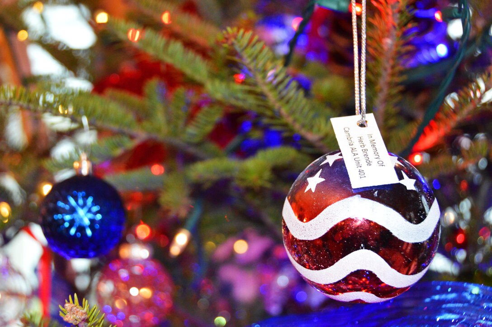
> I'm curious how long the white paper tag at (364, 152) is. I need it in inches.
Somewhere around 1.6 inches.
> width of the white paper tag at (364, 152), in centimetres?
roughly 2.3 centimetres
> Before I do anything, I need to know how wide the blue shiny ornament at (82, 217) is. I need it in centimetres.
That'd be about 5.5 centimetres.
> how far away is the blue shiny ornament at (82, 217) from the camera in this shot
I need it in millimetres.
Maybe 374 millimetres.
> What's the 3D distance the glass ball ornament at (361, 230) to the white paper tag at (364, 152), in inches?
About 1.7 inches, straight-line.
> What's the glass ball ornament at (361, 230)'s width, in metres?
Maybe 0.081 metres.
